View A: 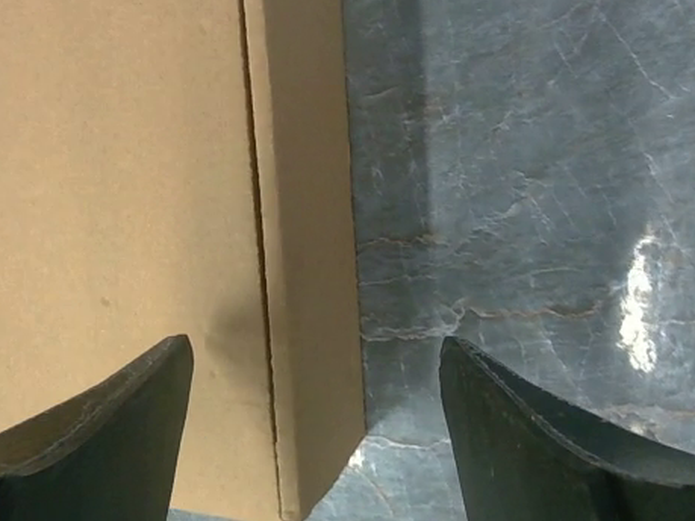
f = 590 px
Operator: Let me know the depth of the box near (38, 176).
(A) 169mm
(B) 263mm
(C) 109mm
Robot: (A)
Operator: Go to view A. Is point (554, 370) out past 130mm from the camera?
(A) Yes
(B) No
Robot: (A)
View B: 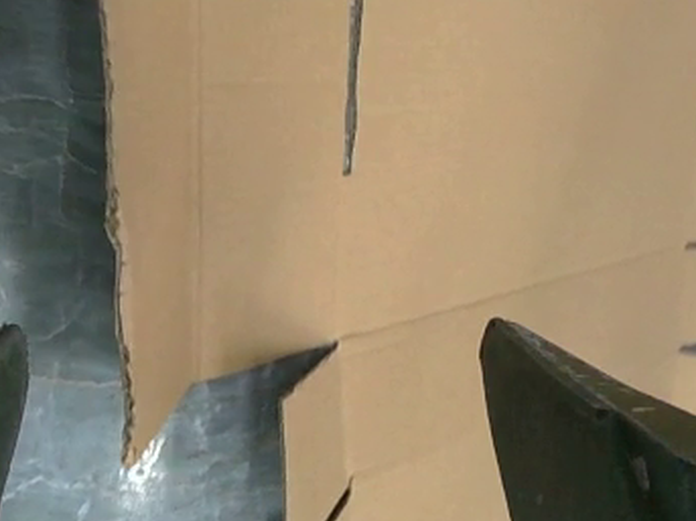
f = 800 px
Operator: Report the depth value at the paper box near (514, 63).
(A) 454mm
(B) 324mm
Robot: (B)
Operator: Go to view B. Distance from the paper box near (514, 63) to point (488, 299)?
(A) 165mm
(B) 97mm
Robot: (B)
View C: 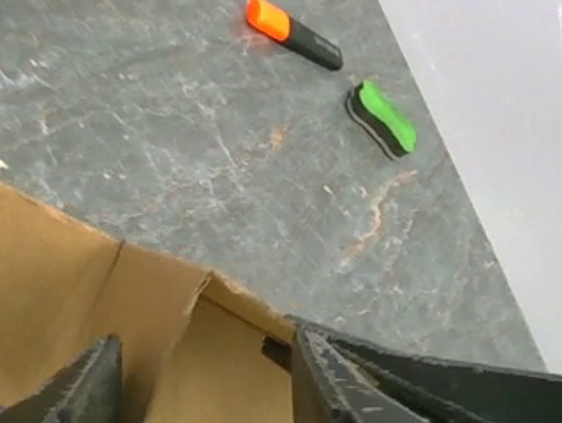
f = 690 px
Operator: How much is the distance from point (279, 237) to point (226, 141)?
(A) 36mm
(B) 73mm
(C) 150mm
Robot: (B)
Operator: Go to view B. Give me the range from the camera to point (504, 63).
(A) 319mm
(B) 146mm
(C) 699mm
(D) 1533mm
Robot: (A)
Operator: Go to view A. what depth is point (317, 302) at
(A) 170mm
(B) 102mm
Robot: (A)
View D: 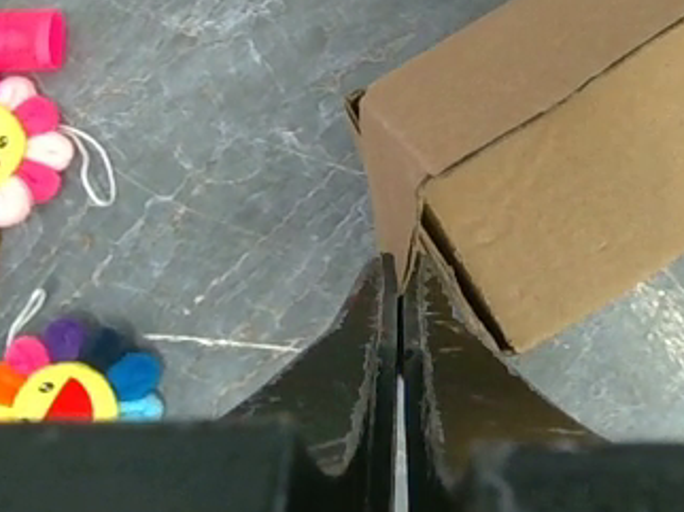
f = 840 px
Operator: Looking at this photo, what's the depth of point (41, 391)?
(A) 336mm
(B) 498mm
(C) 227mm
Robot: (A)
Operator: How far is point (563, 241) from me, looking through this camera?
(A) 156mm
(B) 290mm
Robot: (A)
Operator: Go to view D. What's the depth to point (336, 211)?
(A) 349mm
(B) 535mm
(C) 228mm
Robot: (A)
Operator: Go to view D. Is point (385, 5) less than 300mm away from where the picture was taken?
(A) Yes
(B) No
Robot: (B)
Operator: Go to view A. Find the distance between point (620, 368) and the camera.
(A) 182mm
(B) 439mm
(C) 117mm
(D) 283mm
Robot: (A)
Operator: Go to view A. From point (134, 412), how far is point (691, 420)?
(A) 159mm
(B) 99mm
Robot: (A)
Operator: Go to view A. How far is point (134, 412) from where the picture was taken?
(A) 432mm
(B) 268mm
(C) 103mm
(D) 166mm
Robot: (C)
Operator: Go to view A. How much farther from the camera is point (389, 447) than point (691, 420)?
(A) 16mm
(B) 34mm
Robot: (B)
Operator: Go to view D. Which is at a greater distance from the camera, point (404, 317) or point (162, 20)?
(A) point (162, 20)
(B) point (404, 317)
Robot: (A)
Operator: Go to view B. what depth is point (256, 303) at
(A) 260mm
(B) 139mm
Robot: (A)
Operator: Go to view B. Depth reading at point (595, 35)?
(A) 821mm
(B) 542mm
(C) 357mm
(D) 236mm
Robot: (C)
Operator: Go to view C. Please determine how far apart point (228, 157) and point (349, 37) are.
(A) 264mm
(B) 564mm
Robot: (A)
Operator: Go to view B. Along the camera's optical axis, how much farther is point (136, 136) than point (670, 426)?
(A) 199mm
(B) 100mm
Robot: (B)
